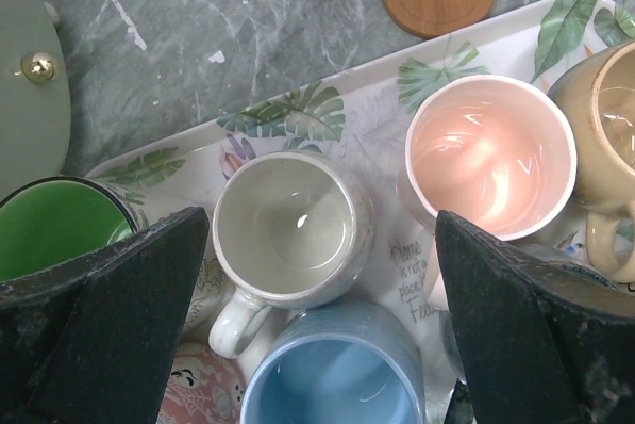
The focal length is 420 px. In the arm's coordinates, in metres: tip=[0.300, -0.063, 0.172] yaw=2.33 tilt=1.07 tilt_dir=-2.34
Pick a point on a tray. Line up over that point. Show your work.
Tray: pixel (352, 115)
Where the gripper would land: (352, 233)
Gap right in the image ≈ -0.005 m
Gap up in the image ≈ 0.092 m
Image right, in the arm's axes = (cos(yaw), sin(yaw)) = (cos(2.33), sin(2.33)) = (-0.688, 0.725)
Image up, in the arm's axes = (-sin(yaw), cos(yaw)) = (-0.725, -0.688)
Move = gap right × image right + gap up × image up = -0.005 × (-0.688, 0.725) + 0.092 × (-0.725, -0.688) = (-0.063, -0.067) m
Goal = tip + move = (0.300, -0.063) + (-0.063, -0.067) = (0.237, -0.130) m
Length of the move = √((-0.063)² + (-0.067)²) = 0.092 m
Lined up already (within 0.02 m)? 0.092 ≥ 0.02, so no
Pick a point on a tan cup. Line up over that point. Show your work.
Tan cup: pixel (617, 98)
Where the gripper would land: (352, 233)
Gap right in the image ≈ 0.174 m
Gap up in the image ≈ 0.090 m
Image right, in the arm's axes = (cos(yaw), sin(yaw)) = (cos(2.33), sin(2.33)) = (-0.688, 0.725)
Image up, in the arm's axes = (-sin(yaw), cos(yaw)) = (-0.725, -0.688)
Move = gap right × image right + gap up × image up = 0.174 × (-0.688, 0.725) + 0.090 × (-0.725, -0.688) = (-0.185, 0.064) m
Goal = tip + move = (0.300, -0.063) + (-0.185, 0.064) = (0.115, 0.001) m
Length of the move = √((-0.185)² + 0.064²) = 0.196 m
Lined up already (within 0.02 m)? 0.196 ≥ 0.02, so no
